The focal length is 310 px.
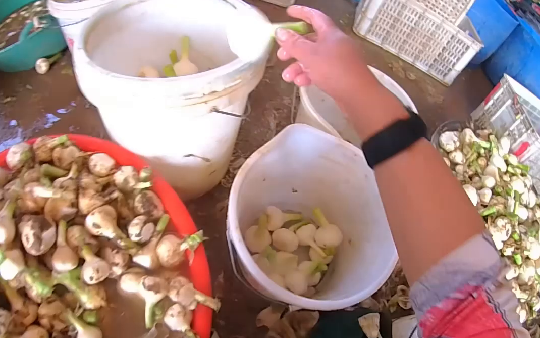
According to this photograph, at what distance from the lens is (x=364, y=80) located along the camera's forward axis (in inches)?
10.22

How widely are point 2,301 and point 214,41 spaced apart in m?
0.665

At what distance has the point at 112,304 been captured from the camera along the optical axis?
39.0 cm

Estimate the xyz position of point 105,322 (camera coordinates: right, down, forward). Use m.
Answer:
(-0.240, 0.220, 0.369)

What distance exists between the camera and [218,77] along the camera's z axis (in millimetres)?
393

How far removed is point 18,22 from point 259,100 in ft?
3.307

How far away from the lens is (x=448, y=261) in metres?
0.210

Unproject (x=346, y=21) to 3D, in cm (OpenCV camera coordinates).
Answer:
(36.9, -70.4, 132.8)

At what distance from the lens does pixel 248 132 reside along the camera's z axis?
2.766 ft

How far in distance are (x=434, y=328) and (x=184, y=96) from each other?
373 mm

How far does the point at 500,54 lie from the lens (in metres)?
1.433

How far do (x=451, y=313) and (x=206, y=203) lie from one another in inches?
23.21

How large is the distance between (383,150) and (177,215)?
1.116 ft

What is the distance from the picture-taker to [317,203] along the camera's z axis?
2.177 ft

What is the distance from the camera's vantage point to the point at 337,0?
4.767 feet

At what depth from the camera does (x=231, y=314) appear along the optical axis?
1.965ft

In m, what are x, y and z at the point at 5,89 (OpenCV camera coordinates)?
(-0.878, -0.312, 0.749)
